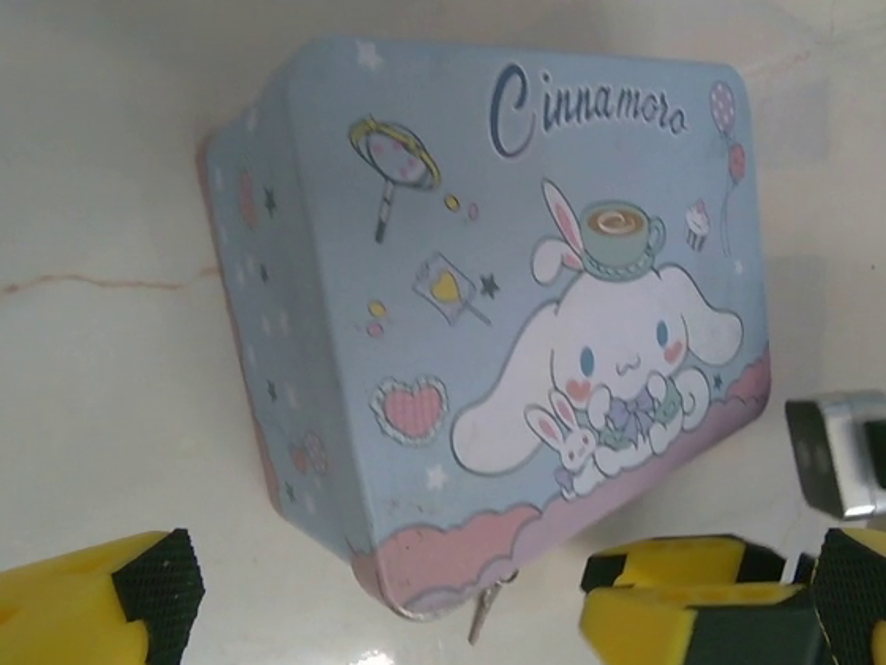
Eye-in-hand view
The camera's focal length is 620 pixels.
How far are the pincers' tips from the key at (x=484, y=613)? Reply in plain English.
Measured from the fingertips, the key at (x=484, y=613) is 17.0cm away.
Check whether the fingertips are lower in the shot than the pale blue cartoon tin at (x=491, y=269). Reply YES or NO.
YES.
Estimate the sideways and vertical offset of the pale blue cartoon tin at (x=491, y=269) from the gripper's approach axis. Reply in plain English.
The alignment correction needed for the pale blue cartoon tin at (x=491, y=269) in the gripper frame is 0.2cm to the left and 2.2cm up.
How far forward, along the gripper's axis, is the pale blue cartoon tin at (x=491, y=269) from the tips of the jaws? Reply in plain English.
The axial distance from the jaws to the pale blue cartoon tin at (x=491, y=269) is 6.8cm.
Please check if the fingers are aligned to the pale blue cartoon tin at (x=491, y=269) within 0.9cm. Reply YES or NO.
NO.
